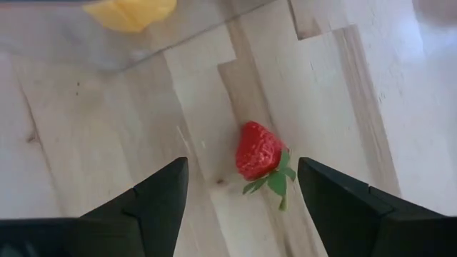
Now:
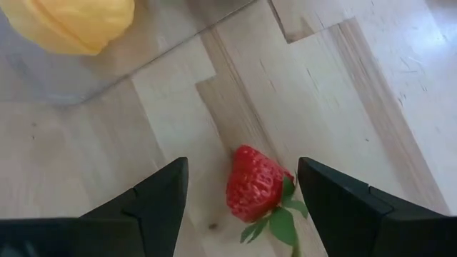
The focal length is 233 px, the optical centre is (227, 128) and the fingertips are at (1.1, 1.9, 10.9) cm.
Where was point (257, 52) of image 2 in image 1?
[272, 44]
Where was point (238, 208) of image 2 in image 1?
[245, 168]
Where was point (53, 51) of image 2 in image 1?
[110, 28]
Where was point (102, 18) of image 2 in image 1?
[156, 7]
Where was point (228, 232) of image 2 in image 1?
[232, 186]
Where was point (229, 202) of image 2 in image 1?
[238, 163]
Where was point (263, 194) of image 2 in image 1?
[266, 159]
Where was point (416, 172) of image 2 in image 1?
[381, 158]
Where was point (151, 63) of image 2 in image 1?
[182, 43]
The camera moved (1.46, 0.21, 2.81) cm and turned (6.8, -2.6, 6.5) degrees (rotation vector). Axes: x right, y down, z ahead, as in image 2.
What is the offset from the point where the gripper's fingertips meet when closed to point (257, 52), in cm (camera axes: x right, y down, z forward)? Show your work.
Same point in image 1: (272, 44)
Lens distortion: small
With the camera's turn undone = (272, 44) rotated by (-6.8, 2.6, -6.5) degrees = (273, 69)
Parallax in y = 69 − 52 = 17 px
Pixels from centre = 69 − 128 = -59 px
Depth = (focal length × move down − pixels from centre × move ahead) ÷ parallax = (233 × 0.21 − (-59) × 2.81) ÷ 17 = (48.93 − (-165.79)) ÷ 17 = 214.72 ÷ 17 = 12.6 cm
Right of the camera = (x − centre x) × depth ÷ focal length = (257 − 227) × 12.6 ÷ 233 = 1.6 cm
Down from the camera = (y − centre y) × depth ÷ focal length = (52 − 128) × 12.6 ÷ 233 = -4.1 cm
Offset = (right, down, depth) − fingertips = (1.6, -4.1, 12.6) − (1.1, 1.9, 10.9) = (0.5, -6.0, 1.7) cm
Would the fingertips close on that exact spot? no
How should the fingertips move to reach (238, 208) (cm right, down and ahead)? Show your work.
Same point in image 1: (245, 168)
Lens distortion: small
With the camera's turn undone = (245, 168) rotated by (-6.8, 2.6, -6.5) degrees = (262, 194)
Parallax in x = 262 − 238 = 24 px
Pixels from centre = 262 − 227 = 35 px
Depth = (focal length × move right − pixels from centre × move ahead) ÷ parallax = (233 × 1.46 − 35 × 2.81) ÷ 24 = (340.18 − 98.35) ÷ 24 = 241.83 ÷ 24 = 10.1 cm
Right of the camera = (x − centre x) × depth ÷ focal length = (238 − 227) × 10.1 ÷ 233 = 0.5 cm
Down from the camera = (y − centre y) × depth ÷ focal length = (208 − 128) × 10.1 ÷ 233 = 3.5 cm
Offset = (right, down, depth) − fingertips = (0.5, 3.5, 10.1) − (1.1, 1.9, 10.9) = (-0.6, 1.6, -0.8) cm
Would the fingertips close on that exact spot? maybe
